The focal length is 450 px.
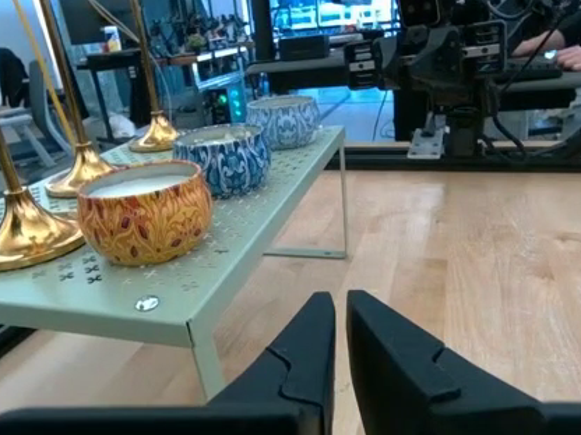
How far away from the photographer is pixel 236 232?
0.757ft

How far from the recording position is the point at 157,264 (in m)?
0.205

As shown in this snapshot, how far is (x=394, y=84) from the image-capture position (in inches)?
19.91

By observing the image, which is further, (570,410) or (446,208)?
(446,208)

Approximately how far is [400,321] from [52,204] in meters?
0.287

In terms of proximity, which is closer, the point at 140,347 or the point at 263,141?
the point at 263,141

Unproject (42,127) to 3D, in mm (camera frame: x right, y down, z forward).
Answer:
(-1761, -639, 3215)

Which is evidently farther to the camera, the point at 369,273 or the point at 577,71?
the point at 577,71

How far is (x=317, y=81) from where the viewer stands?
106.6cm

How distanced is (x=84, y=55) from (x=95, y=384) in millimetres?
4636

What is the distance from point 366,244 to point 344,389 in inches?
8.61

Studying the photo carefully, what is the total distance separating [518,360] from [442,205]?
0.946ft

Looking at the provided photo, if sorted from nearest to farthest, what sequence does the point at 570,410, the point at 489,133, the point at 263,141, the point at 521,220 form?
the point at 570,410
the point at 263,141
the point at 521,220
the point at 489,133

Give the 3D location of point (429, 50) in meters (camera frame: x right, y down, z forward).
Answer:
(0.145, -0.174, 0.472)

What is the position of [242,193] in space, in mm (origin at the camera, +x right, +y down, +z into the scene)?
(-30, -15, 279)

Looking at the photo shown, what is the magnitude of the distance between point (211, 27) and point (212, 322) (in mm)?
5459

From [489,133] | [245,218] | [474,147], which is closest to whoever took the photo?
[245,218]

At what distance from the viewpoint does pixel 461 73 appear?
0.504 meters

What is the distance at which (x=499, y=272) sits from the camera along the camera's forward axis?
1.382ft

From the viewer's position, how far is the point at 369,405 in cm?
8.5

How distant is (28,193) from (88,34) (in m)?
4.632

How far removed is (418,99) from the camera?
1016 millimetres

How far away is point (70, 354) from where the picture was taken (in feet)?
1.225
